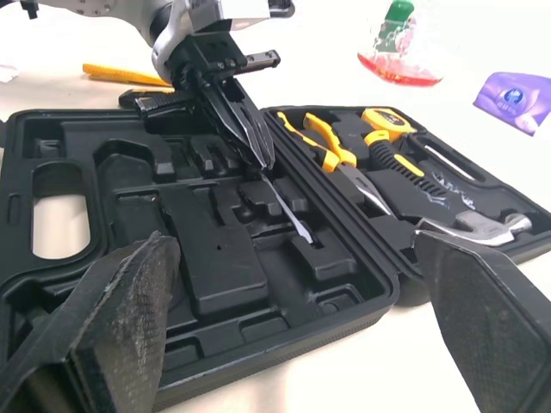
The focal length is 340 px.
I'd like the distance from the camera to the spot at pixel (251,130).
9.7 inches
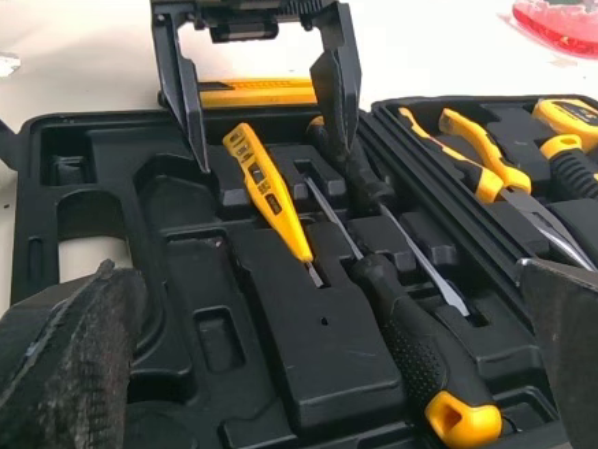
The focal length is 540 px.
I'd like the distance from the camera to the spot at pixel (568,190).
11.1 inches
